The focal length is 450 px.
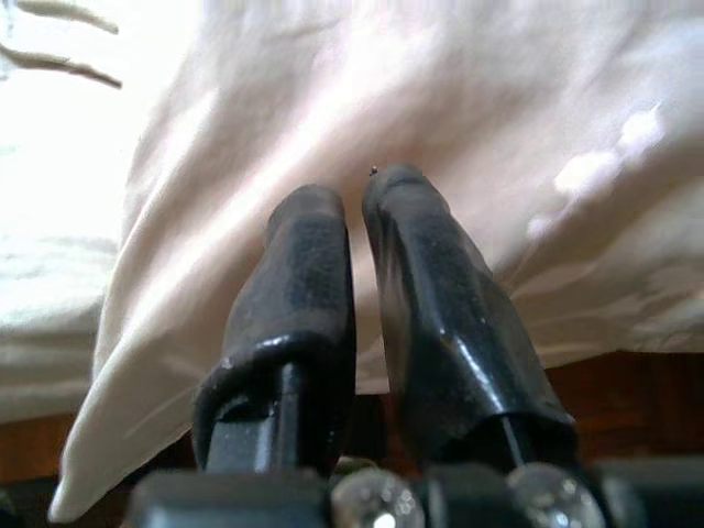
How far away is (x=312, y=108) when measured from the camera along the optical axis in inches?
5.19

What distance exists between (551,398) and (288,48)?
0.12 meters

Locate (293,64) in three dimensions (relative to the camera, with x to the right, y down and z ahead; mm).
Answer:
(-17, -58, 133)

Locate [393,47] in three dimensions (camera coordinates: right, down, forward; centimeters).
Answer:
(1.3, -6.1, 12.9)

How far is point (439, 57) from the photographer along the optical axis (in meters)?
0.13

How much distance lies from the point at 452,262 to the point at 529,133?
0.312 feet

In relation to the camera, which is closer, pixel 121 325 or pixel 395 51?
pixel 395 51

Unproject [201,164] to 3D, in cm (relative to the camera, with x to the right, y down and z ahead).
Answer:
(-4.5, -2.8, 13.3)

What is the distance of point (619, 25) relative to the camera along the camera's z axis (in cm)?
13.4

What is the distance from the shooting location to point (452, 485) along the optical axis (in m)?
0.05

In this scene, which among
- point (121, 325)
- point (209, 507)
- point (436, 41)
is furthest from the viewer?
point (121, 325)

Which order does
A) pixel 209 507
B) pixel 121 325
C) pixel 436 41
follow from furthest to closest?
1. pixel 121 325
2. pixel 436 41
3. pixel 209 507

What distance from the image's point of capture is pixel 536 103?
0.14 metres

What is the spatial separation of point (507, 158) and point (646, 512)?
0.11 m

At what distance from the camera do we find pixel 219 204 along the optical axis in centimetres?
13.7

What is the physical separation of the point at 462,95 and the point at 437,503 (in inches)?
4.43

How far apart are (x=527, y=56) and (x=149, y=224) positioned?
0.13m

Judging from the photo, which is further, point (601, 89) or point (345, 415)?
point (601, 89)

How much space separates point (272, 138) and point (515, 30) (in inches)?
3.18

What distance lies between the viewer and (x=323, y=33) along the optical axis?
13.3 centimetres

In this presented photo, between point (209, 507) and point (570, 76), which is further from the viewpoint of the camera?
point (570, 76)

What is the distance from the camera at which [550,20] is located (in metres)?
0.14

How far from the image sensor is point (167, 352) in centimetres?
16.3
